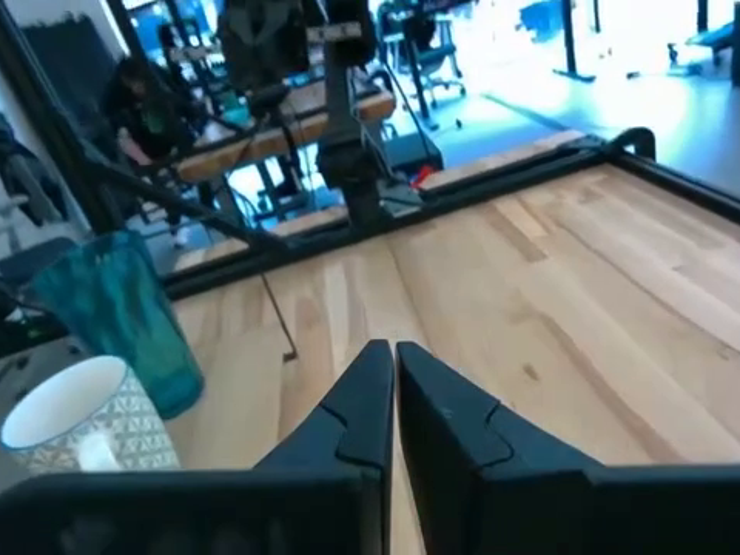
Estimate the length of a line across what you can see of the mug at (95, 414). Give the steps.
Actual size ≈ 9.4 cm
Edges: (6, 417), (157, 412)
Apparent size = √((157 - 6)² + (417 - 412)²) = 151 px
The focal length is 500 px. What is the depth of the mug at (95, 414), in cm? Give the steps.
Distance from the camera = focal length × actual size / apparent size = 500 × 9.4 / 151 = 31.1 cm
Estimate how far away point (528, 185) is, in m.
0.758
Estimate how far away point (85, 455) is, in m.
0.287
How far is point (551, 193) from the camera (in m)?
0.717
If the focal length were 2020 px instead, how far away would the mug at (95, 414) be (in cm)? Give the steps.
Distance from the camera = focal length × actual size / apparent size = 2020 × 9.4 / 151 = 125.7 cm
